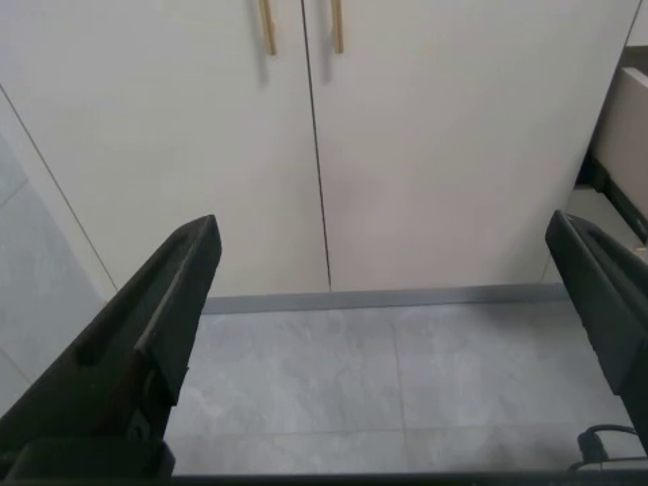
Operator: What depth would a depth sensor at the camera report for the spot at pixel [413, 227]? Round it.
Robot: approx. 73 cm
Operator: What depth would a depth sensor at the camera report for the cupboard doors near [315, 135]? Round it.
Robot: approx. 62 cm
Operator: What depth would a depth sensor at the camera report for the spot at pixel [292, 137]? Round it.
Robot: approx. 62 cm
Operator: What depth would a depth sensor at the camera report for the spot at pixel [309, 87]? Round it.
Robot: approx. 57 cm
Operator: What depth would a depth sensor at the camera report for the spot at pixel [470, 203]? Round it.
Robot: approx. 69 cm
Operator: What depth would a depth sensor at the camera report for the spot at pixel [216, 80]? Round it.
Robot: approx. 56 cm
